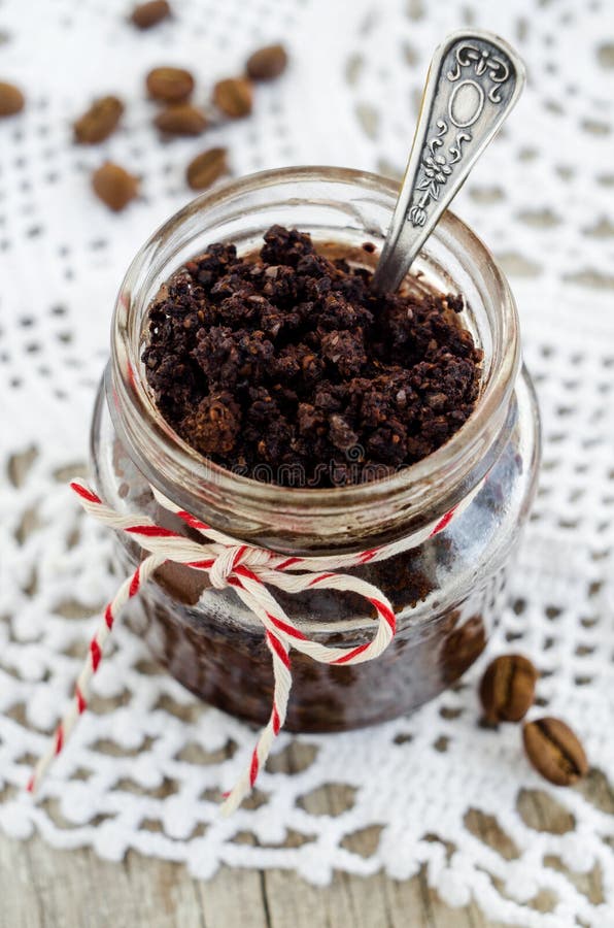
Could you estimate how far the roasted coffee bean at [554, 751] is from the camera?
about 0.286 m
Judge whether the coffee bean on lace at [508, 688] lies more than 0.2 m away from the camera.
yes
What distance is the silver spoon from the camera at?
about 0.234 m
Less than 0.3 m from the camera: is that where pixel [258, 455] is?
yes
